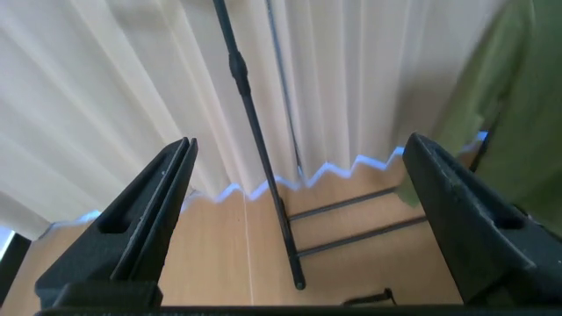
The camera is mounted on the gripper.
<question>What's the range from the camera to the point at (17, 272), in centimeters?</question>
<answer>132.6 centimeters.</answer>
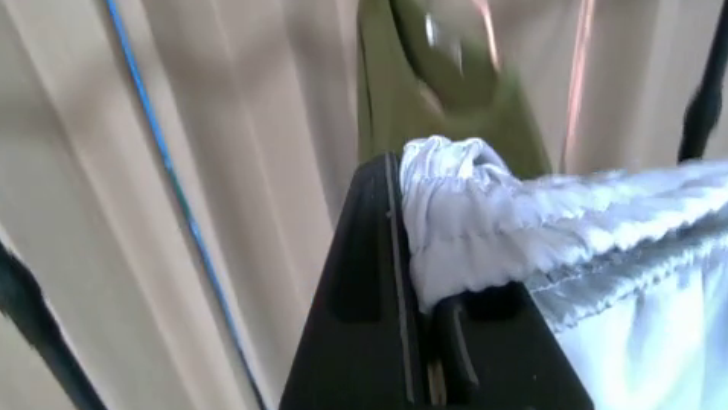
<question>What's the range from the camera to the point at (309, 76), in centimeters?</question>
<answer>66.3 centimeters.</answer>
